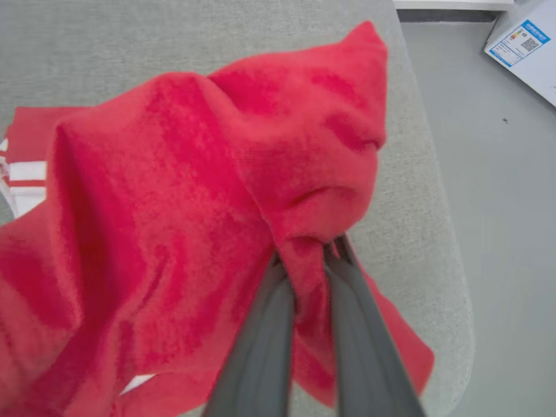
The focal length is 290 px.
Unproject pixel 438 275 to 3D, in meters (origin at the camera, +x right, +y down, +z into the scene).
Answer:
(0.113, 0.048, 0.188)

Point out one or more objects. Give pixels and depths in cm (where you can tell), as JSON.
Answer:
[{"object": "blue label", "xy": [517, 42]}, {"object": "grey floor", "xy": [518, 260], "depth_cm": 56.3}, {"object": "garment", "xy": [171, 203]}]

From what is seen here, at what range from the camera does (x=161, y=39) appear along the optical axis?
0.617 ft

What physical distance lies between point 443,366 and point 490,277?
50.9cm

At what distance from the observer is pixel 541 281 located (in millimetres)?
560

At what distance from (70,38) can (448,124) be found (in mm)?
662

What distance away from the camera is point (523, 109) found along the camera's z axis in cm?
60.8

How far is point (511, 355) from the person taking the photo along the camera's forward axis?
1.765 ft

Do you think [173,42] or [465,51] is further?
[465,51]

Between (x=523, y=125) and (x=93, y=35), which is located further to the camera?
(x=523, y=125)

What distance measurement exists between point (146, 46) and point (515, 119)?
77.7cm

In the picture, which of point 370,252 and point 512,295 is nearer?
point 370,252

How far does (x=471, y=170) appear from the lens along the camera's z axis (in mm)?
585

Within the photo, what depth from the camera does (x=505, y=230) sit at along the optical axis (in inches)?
22.48

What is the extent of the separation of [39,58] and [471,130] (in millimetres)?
723

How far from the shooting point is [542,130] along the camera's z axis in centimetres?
60.3

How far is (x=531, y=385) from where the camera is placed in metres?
0.530

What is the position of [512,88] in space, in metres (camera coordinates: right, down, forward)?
(0.566, -0.291, 0.614)
